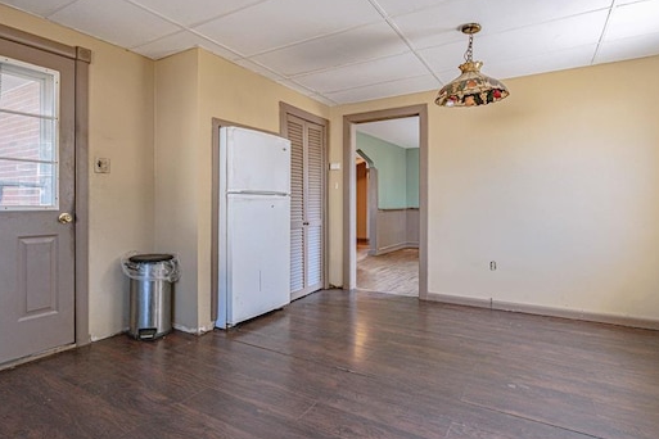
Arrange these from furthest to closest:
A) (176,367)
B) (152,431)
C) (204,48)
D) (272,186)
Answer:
(272,186) → (204,48) → (176,367) → (152,431)

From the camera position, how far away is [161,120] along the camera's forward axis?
3.27m

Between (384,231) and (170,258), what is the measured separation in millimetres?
6210

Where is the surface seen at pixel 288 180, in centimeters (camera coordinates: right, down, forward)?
(-45, -42, 394)

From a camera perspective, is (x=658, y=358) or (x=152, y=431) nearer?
(x=152, y=431)

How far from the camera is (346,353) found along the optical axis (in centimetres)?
278

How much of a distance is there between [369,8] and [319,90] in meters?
1.87

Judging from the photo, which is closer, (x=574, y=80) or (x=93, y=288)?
(x=93, y=288)

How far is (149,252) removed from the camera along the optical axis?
10.8ft

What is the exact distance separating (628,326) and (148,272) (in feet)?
14.1

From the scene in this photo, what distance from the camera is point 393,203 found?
926cm

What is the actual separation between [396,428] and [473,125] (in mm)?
3359

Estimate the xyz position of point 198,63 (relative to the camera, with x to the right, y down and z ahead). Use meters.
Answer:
(-1.12, -1.33, 3.06)

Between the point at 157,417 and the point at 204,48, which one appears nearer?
the point at 157,417

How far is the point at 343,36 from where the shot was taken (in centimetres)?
294

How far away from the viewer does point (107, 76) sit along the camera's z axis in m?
2.92

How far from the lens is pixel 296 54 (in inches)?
129

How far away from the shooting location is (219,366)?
2.49 metres

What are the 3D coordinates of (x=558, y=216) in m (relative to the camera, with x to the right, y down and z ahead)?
(2.27, -0.04, 3.86)

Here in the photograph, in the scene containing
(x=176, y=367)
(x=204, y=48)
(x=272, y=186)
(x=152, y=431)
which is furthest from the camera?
(x=272, y=186)

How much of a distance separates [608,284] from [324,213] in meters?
3.08

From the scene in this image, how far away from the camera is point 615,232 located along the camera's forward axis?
144 inches

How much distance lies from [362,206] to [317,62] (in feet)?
26.9
